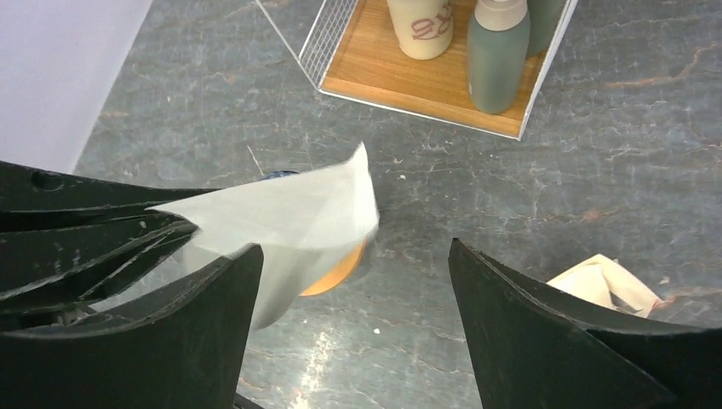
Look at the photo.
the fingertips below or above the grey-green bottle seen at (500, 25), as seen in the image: below
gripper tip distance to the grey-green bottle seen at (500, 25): 11.8 inches
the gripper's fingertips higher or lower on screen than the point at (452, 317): higher
